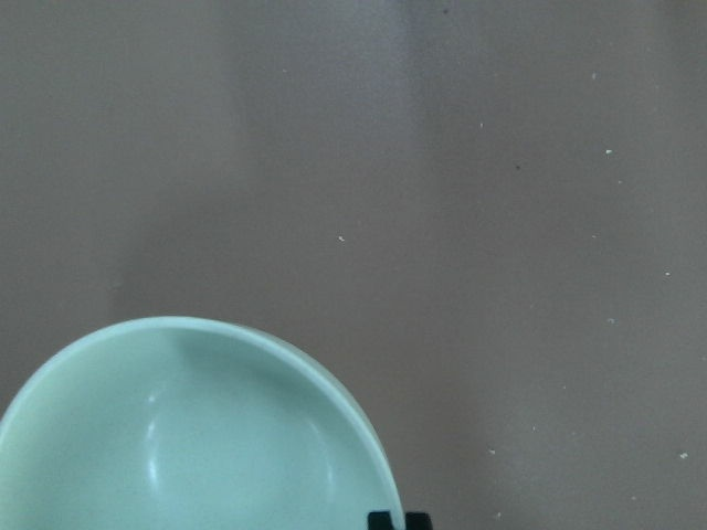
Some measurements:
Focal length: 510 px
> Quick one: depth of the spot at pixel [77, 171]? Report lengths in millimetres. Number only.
276
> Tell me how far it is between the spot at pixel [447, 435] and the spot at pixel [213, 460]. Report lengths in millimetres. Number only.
115
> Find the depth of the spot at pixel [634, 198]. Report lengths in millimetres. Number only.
243
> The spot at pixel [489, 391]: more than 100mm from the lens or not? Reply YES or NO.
YES
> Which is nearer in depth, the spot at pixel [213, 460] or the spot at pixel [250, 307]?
spot at pixel [213, 460]
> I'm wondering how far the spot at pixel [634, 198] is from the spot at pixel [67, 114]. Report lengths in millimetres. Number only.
295
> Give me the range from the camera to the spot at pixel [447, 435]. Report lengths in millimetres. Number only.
254
